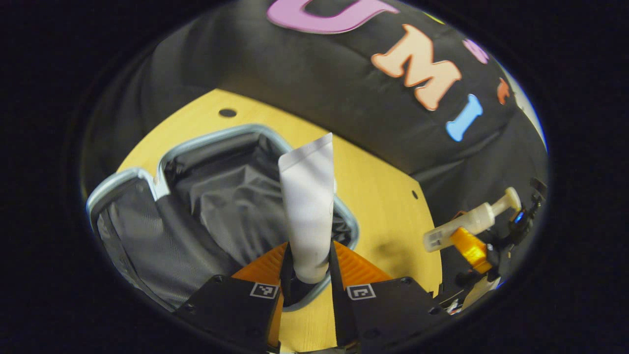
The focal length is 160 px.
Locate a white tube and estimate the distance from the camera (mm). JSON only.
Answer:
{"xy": [307, 206], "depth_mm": 89}

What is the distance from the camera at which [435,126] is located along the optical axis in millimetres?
469

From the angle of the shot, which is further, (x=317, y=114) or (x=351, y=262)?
(x=317, y=114)

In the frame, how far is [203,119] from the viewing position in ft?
0.995

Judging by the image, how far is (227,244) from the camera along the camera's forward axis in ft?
0.647

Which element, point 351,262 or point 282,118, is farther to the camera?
point 282,118

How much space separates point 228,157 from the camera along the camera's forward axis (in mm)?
266

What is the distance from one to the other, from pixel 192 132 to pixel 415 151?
81.5 centimetres

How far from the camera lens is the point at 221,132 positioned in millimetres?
231

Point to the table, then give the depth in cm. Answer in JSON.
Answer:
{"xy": [388, 216], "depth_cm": 44.5}

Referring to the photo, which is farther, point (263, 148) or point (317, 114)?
point (317, 114)

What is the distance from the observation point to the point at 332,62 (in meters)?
0.321

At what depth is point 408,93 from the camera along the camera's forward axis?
1.231 ft

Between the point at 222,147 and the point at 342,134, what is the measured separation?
0.437 m

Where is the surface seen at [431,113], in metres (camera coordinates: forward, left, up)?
(0.423, -0.451, 0.294)

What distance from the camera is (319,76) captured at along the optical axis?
365mm

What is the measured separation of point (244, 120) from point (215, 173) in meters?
0.220

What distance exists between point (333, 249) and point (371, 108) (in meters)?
0.505

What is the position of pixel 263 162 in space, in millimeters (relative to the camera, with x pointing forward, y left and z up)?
(298, 100, 42)
